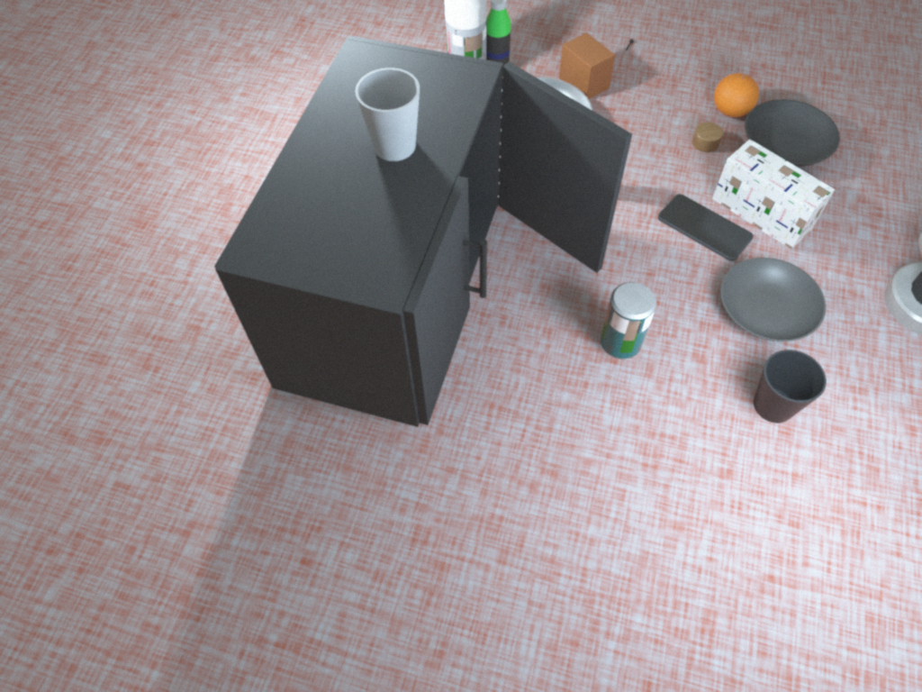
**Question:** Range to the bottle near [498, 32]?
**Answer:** 4.8 feet

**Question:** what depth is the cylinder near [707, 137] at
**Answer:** 4.6 feet

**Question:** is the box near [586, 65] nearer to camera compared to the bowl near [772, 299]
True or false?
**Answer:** false

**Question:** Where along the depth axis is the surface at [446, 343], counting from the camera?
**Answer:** 3.7 feet

